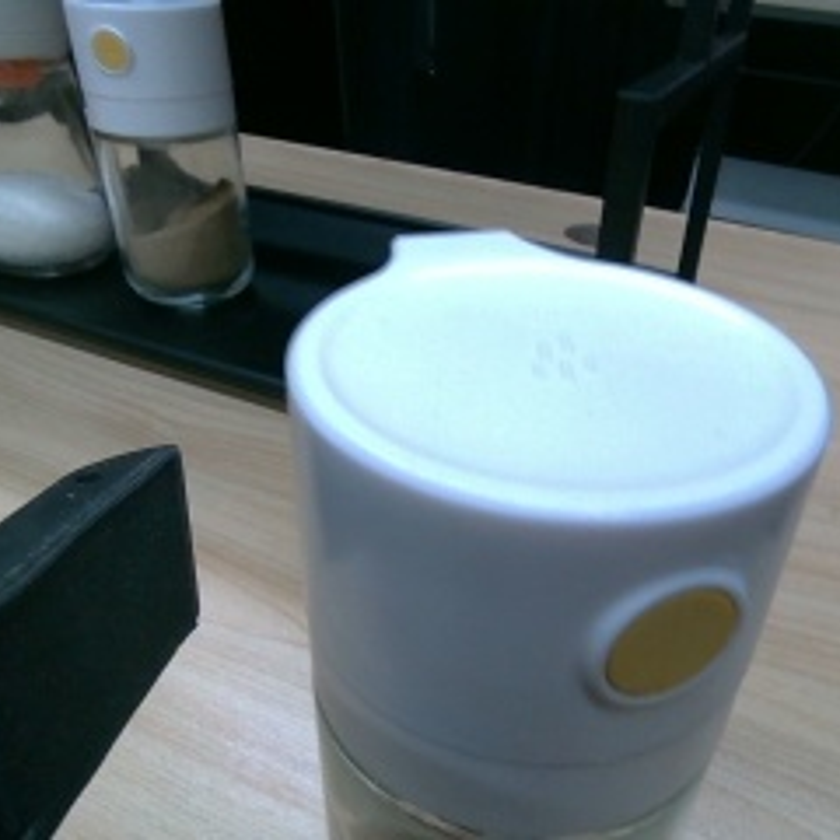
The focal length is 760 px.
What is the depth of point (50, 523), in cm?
7.0
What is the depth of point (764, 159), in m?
1.861
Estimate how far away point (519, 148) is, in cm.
216.7
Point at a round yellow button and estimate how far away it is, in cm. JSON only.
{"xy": [673, 638], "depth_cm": 7.3}
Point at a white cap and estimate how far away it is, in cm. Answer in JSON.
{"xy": [148, 43], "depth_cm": 28.8}
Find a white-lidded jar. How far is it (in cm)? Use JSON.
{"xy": [558, 414], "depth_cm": 7.7}
